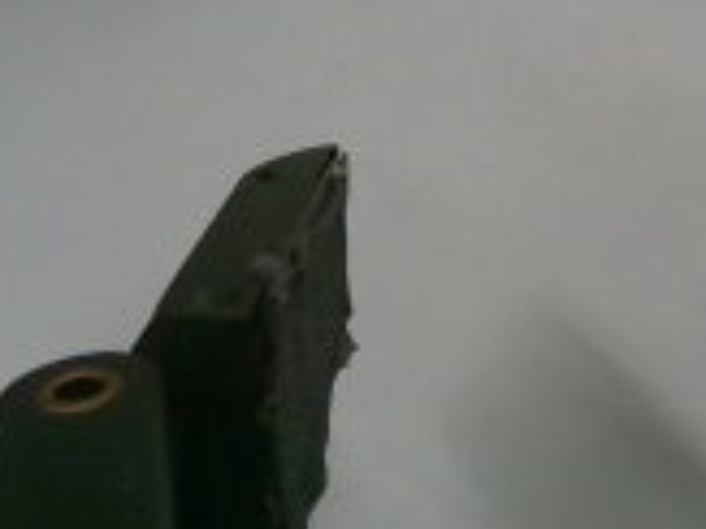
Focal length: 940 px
Query: Tell me the distance between the camera and the point at (534,271).
Result: 0.143 m
Query: From the camera, how far is the point at (612,166)?
Result: 0.152 m
Query: Guess how far the point at (335,171) is from the lens.
Result: 0.094 m
Query: camera to the point at (504,513) distance pls
Result: 0.123 m
